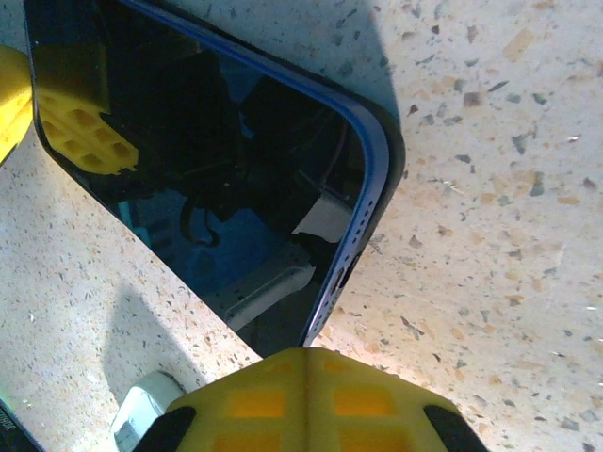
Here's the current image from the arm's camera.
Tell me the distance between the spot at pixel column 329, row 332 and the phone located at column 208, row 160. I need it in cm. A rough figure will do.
Around 6 cm, point to point.
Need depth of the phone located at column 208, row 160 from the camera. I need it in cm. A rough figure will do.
10 cm.
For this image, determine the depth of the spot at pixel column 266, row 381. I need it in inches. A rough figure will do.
I'd estimate 3 in.
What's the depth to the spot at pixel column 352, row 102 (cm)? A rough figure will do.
Depth: 8 cm.
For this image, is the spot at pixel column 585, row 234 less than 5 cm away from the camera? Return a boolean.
False
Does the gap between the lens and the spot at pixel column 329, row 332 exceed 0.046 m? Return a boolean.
True
